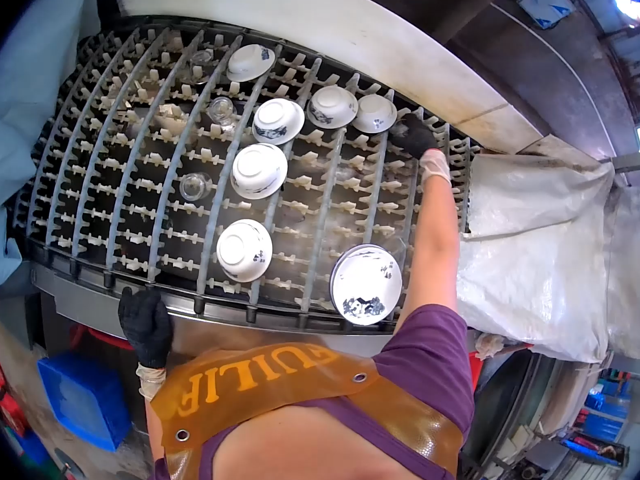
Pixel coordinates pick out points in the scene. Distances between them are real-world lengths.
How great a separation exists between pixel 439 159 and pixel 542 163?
505 mm

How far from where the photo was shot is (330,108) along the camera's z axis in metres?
0.479

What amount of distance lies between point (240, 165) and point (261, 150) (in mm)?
48

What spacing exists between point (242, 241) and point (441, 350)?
342 millimetres

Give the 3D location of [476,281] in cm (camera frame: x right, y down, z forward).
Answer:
(42.2, 11.3, 58.0)

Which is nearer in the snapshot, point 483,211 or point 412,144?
point 412,144

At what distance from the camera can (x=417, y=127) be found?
0.470 m

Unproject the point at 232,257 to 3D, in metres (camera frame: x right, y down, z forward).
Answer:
(-0.152, 0.030, 0.414)

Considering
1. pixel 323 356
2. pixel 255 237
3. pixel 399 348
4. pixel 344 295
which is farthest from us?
pixel 344 295

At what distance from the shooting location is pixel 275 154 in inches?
17.33

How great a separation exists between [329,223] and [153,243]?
530mm

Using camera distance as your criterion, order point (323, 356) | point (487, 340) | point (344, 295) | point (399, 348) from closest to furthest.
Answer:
point (399, 348), point (323, 356), point (344, 295), point (487, 340)

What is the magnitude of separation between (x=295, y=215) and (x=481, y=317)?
0.609 metres

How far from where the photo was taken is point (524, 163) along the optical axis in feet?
1.857

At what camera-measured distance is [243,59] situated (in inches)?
16.48

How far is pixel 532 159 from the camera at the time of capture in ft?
1.819

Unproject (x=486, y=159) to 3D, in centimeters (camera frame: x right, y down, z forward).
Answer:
(50.7, -24.8, 61.5)

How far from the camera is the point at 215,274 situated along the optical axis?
46.2 centimetres

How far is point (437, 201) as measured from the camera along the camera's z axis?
403 millimetres

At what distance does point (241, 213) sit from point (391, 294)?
35.1 centimetres

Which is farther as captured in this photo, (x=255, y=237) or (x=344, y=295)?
(x=344, y=295)

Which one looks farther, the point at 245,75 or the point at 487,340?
the point at 487,340

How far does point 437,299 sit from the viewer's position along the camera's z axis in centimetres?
29.5
